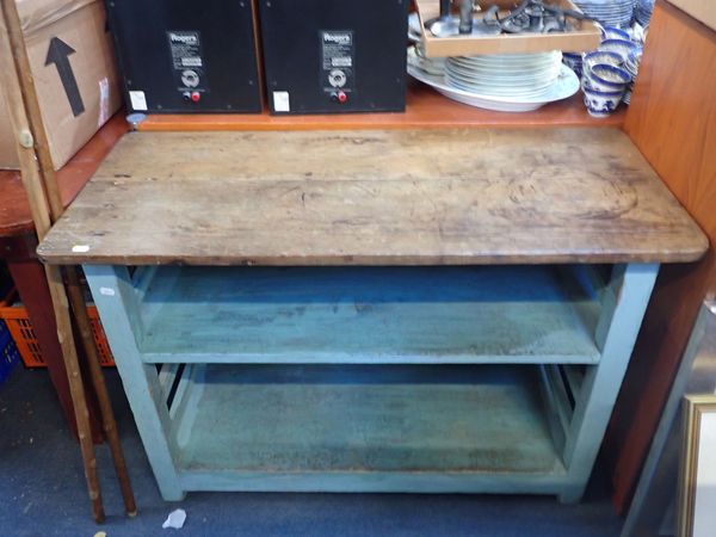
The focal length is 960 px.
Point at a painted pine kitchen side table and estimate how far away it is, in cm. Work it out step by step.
Pixel: (372, 300)
Edge pixels: (48, 261), (702, 252)
Size in the image = √((702 - 48)² + (261 - 252)²) = 654 px
True size ≈ 122.3 cm
Distance from the camera = focal length · true size / size in the image = 960 · 122.3 / 654 = 179.5 cm
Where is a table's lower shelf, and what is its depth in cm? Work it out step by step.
Pixel: (360, 426)
Edge pixels: (174, 426), (547, 426)
Size in the image = 547 - 174 = 373 px
True size ≈ 79.5 cm
Distance from the camera = focal length · true size / size in the image = 960 · 79.5 / 373 = 204.6 cm
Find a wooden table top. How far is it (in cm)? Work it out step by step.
Pixel: (372, 199)
Edge pixels: (72, 204), (673, 199)
Size in the image = √((673 - 72)² + (204 - 199)²) = 601 px
True size ≈ 103.9 cm
Distance from the camera = focal length · true size / size in the image = 960 · 103.9 / 601 = 166.0 cm
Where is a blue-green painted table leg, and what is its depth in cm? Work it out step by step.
Pixel: (608, 371)
Edge pixels: (567, 502), (639, 264)
Size in the image = √((639 - 567)² + (502 - 264)²) = 249 px
True size ≈ 45.1 cm
Distance from the camera = focal length · true size / size in the image = 960 · 45.1 / 249 = 173.9 cm
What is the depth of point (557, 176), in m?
1.709
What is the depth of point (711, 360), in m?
1.607
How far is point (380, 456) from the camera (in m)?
1.976
